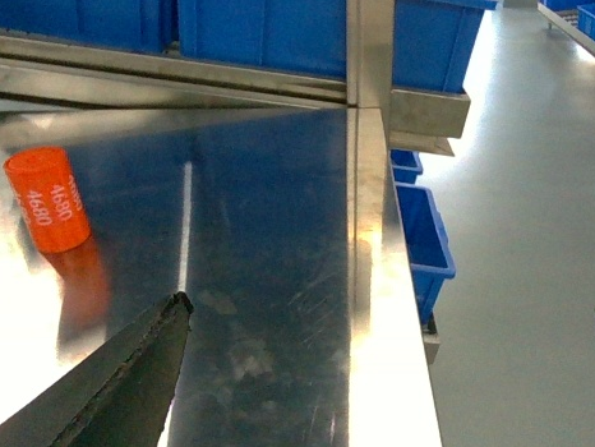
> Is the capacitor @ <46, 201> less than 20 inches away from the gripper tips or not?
Yes.
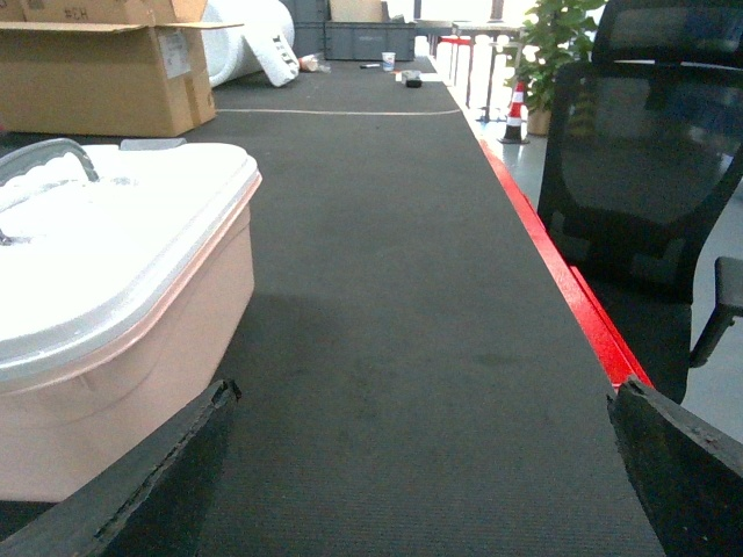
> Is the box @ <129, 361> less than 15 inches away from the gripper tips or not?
Yes.
